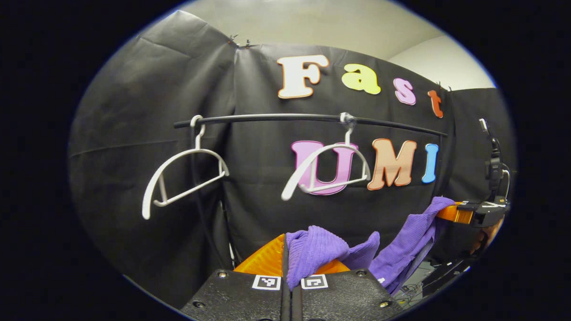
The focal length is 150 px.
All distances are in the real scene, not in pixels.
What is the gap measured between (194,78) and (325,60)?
25.86 inches

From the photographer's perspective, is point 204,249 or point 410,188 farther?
point 410,188

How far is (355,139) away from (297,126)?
0.284m

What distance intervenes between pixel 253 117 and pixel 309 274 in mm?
325

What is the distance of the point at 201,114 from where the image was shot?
0.492 m

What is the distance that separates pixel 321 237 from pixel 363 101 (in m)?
0.772

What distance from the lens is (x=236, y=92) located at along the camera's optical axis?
2.228ft

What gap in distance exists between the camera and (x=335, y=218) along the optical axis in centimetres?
69.7

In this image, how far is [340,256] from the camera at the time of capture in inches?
3.75

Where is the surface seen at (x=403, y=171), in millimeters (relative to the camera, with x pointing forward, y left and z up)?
(638, -640, -63)

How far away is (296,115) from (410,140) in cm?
73.2

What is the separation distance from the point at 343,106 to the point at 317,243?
2.359 ft

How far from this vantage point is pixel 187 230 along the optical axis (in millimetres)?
415

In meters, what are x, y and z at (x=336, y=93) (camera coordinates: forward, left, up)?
(0.662, -0.251, 0.386)

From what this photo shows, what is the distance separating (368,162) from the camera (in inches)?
25.80

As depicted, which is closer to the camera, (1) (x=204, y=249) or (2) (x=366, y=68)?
(1) (x=204, y=249)

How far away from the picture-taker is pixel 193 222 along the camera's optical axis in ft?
1.492

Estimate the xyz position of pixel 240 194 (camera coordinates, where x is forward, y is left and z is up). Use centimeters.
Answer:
(69.4, 21.8, -18.3)

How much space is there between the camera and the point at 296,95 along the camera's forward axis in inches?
27.03

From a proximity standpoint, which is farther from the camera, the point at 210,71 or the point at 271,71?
the point at 271,71

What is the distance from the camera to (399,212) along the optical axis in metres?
0.664
